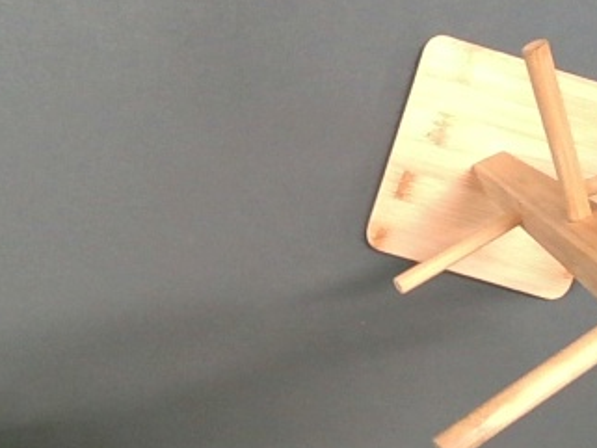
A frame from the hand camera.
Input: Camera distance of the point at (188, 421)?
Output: 0.594 m.
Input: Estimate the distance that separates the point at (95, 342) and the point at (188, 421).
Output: 0.101 m.
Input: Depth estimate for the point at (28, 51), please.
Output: 0.539 m.
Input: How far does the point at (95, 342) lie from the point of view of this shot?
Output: 0.584 m.
